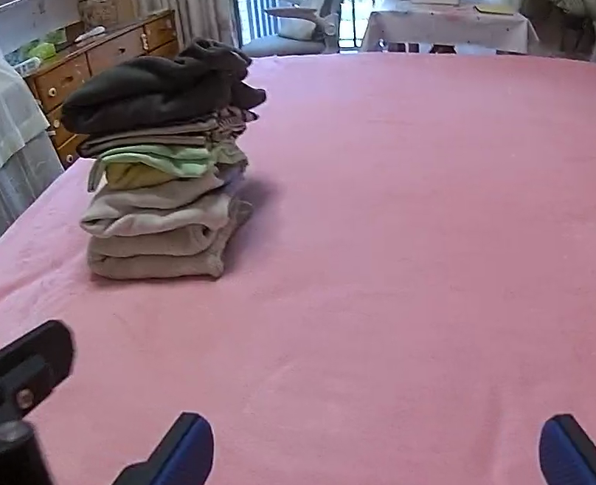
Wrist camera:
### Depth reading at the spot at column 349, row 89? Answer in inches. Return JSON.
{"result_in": 47.2}

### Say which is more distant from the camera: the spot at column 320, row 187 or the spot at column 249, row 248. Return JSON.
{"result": "spot at column 320, row 187"}

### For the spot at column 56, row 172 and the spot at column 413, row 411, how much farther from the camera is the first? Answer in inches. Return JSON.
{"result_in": 43.9}

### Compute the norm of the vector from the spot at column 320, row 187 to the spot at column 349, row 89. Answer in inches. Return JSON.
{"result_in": 21.4}

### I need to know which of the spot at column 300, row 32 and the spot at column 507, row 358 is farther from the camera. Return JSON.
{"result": "spot at column 300, row 32"}

